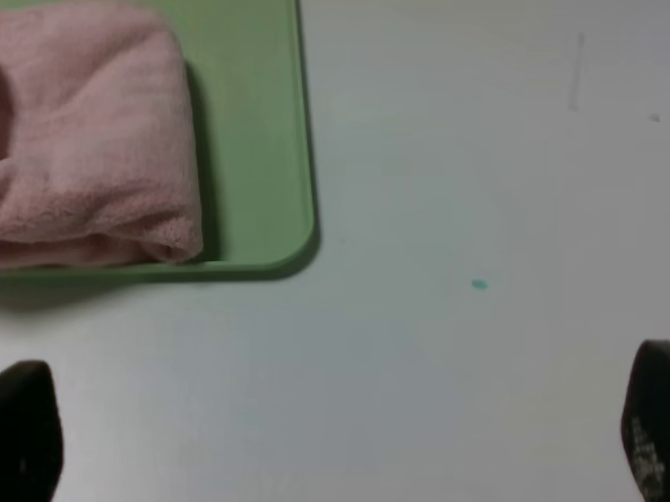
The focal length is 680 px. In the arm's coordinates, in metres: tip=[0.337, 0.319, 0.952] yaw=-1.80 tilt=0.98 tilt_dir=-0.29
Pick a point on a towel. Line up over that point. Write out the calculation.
Towel: pixel (71, 146)
Going straight down, the gripper lands: below the image
Offset right in the image ≈ -0.116 m
Offset up in the image ≈ 0.202 m
Image right, in the arm's axes = (cos(yaw), sin(yaw)) = (cos(-1.80), sin(-1.80)) = (-0.227, -0.974)
Image up, in the arm's axes = (-sin(yaw), cos(yaw)) = (0.974, -0.227)
Move = offset right × image right + offset up × image up = -0.116 × (-0.227, -0.974) + 0.202 × (0.974, -0.227) = (0.223, 0.067) m
Goal = tip + move = (0.337, 0.319) + (0.223, 0.067) = (0.560, 0.386) m
Distance to move = √(0.223² + 0.067²) = 0.233 m
Lined up before the move (within 0.02 m)? 0.233 ≥ 0.02, so no
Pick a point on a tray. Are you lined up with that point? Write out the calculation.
Tray: pixel (252, 106)
Going straight down, the gripper lands: below the image
Offset right in the image ≈ -0.021 m
Offset up in the image ≈ 0.293 m
Image right, in the arm's axes = (cos(yaw), sin(yaw)) = (cos(-1.80), sin(-1.80)) = (-0.227, -0.974)
Image up, in the arm's axes = (-sin(yaw), cos(yaw)) = (0.974, -0.227)
Move = offset right × image right + offset up × image up = -0.021 × (-0.227, -0.974) + 0.293 × (0.974, -0.227) = (0.290, -0.046) m
Goal = tip + move = (0.337, 0.319) + (0.290, -0.046) = (0.627, 0.273) m
Distance to move = √(0.290² + (-0.046)²) = 0.294 m
Lined up (within 0.02 m)? 0.294 ≥ 0.02, so no
